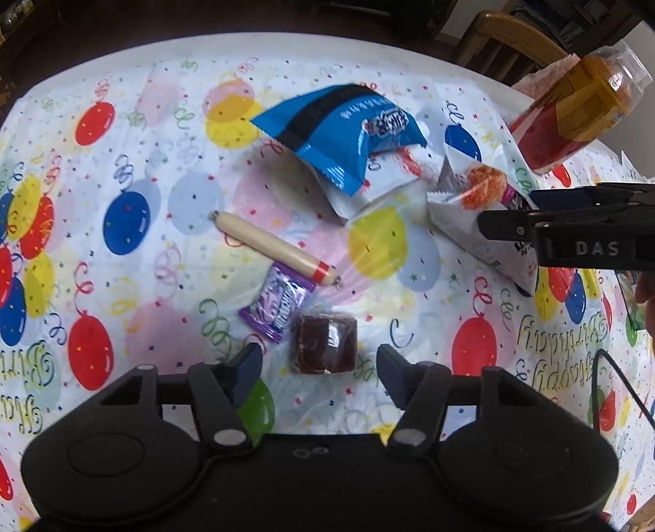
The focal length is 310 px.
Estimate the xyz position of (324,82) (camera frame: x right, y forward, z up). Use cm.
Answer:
(0.2, 22.2, 16.7)

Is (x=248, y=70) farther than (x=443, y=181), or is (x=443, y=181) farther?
(x=248, y=70)

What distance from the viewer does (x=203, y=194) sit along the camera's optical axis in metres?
0.184

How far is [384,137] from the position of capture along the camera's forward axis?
0.151 m

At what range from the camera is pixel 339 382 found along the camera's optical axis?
176 millimetres

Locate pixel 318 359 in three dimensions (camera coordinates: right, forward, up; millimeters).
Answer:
(-2, 159, -43)

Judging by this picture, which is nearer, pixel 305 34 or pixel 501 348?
pixel 501 348

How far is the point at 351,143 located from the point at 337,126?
12 millimetres

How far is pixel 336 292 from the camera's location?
187 mm

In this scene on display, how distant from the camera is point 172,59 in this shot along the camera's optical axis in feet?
0.670

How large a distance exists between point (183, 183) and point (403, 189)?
0.155m

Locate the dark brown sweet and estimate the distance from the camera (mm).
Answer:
(325,343), 160 mm

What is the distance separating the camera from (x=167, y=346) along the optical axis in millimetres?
162

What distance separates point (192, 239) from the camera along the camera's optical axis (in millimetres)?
177

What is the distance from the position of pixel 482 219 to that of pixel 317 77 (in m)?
0.179

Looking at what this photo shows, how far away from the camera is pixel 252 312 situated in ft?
0.558

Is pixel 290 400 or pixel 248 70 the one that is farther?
pixel 248 70

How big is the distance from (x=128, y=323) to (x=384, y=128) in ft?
0.612

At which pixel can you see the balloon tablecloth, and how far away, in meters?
(135, 163), 0.180 meters
